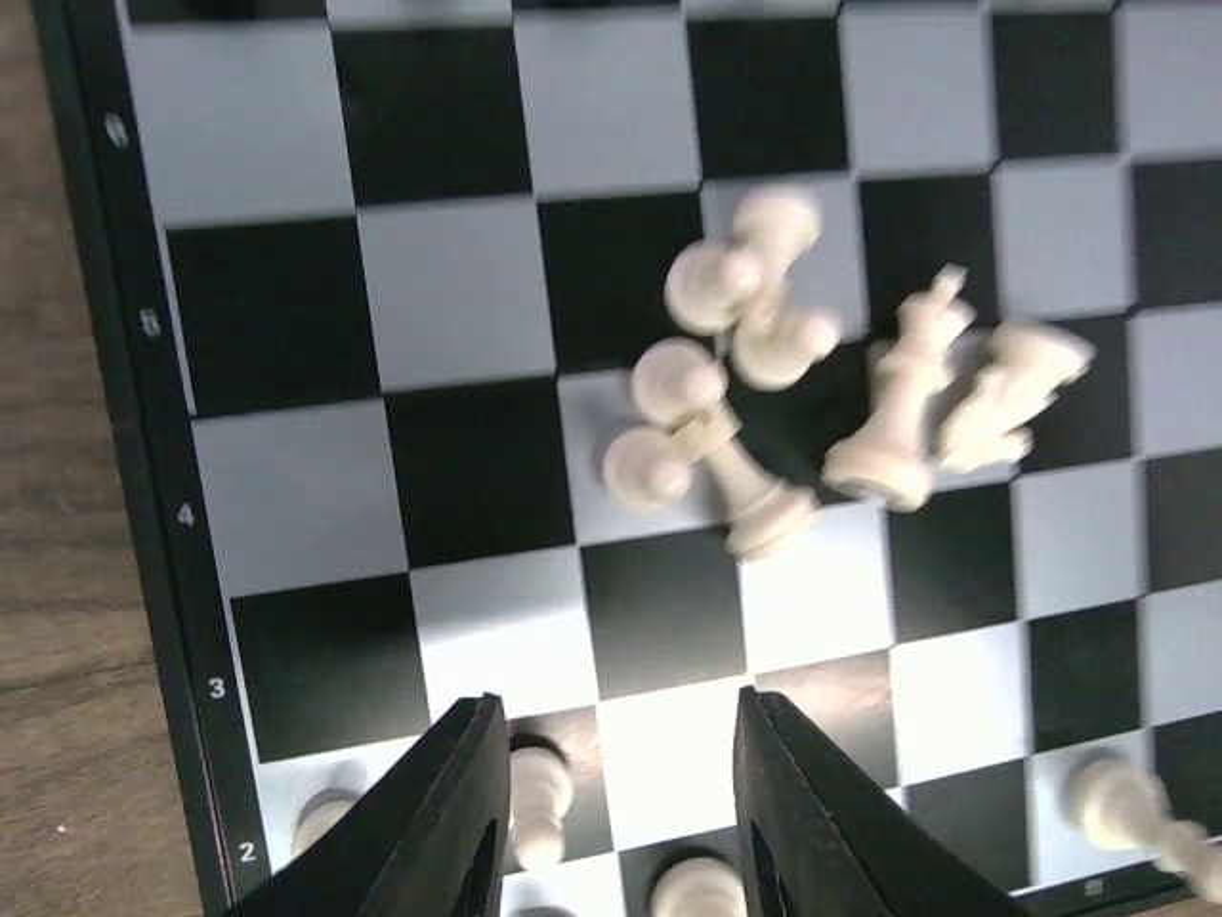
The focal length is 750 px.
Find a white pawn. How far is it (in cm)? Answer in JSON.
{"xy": [541, 784], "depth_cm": 13.9}
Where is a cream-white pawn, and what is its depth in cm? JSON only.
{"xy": [1117, 801], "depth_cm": 16.1}
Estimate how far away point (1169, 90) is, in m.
0.159
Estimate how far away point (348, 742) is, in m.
0.139
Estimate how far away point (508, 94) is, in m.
0.134
